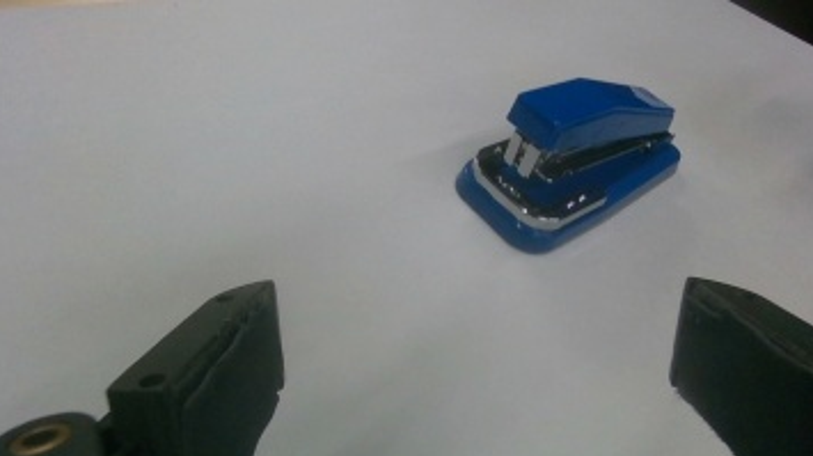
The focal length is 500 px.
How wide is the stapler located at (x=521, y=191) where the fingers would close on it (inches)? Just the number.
4.1
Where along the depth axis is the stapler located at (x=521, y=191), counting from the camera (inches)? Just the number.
8.5
